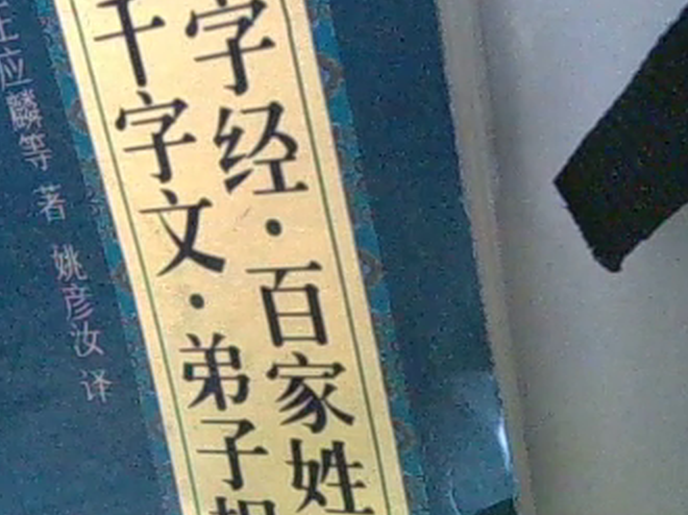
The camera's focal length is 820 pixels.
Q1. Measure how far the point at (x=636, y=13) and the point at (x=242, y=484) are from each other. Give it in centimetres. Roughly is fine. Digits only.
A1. 7

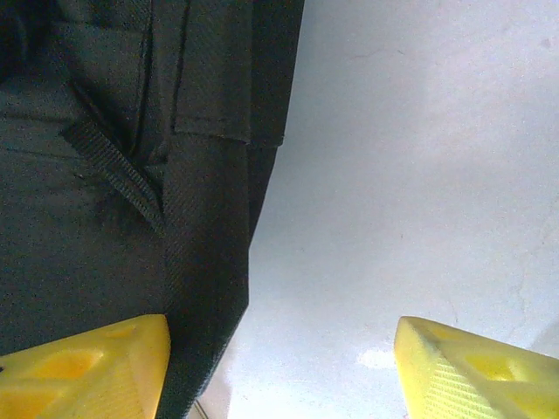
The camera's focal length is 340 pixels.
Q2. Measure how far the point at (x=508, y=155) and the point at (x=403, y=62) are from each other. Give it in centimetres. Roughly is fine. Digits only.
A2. 5

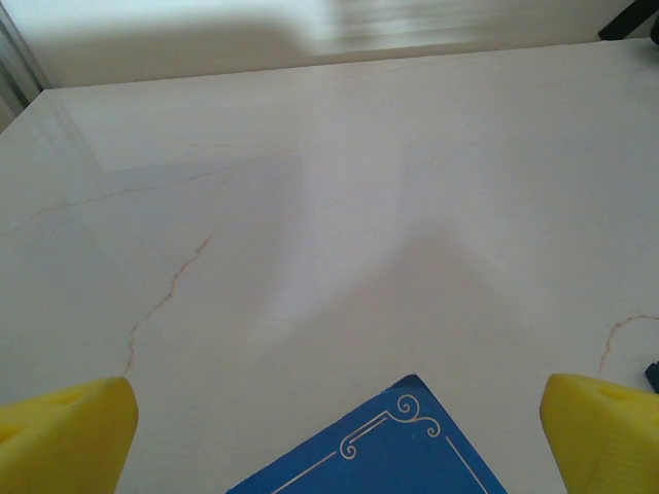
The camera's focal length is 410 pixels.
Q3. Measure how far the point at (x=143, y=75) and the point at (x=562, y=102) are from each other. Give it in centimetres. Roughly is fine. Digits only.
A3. 40

